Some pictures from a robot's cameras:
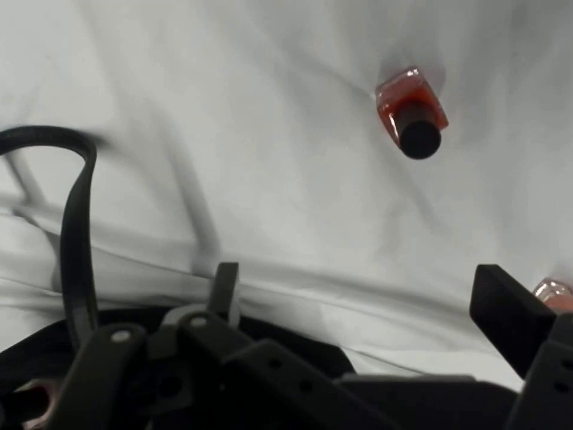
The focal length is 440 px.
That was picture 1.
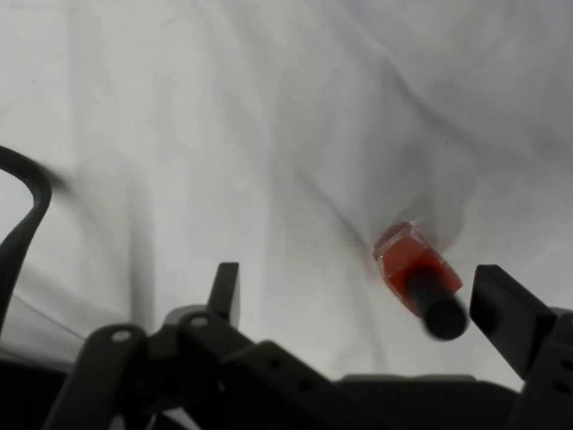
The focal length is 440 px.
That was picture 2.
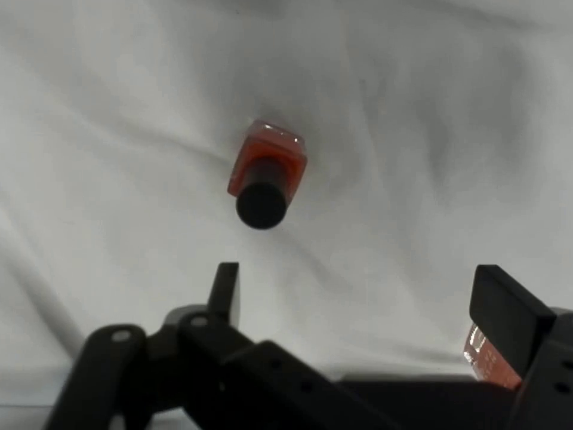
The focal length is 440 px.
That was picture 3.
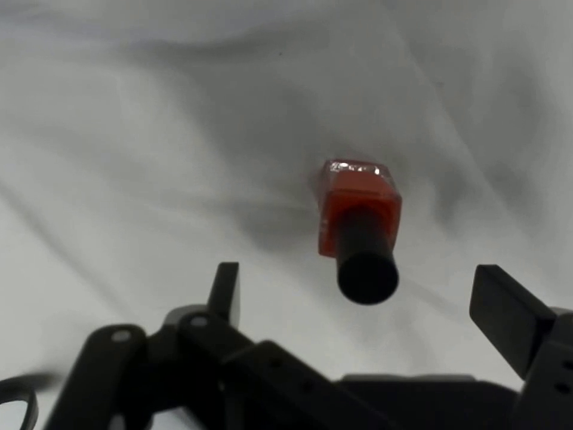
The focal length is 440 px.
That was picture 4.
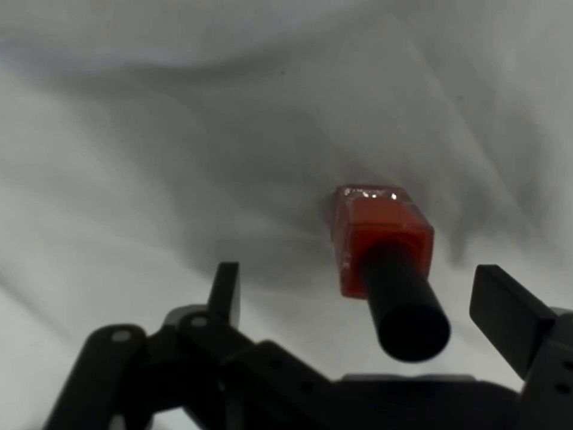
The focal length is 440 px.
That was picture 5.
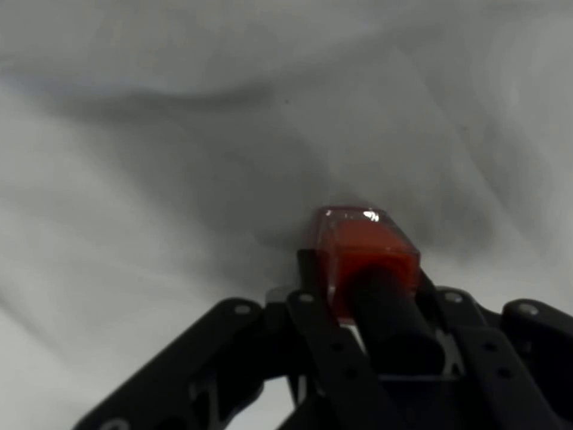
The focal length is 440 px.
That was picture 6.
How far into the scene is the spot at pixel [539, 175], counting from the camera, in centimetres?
16.6 cm.
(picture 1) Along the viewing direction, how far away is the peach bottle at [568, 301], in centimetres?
28.1 cm.
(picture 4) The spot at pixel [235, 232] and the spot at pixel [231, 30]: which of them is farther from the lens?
The spot at pixel [235, 232].
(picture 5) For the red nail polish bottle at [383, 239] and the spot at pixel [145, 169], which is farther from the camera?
The spot at pixel [145, 169].
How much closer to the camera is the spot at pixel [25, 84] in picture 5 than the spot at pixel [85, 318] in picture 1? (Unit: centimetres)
4.1 cm.
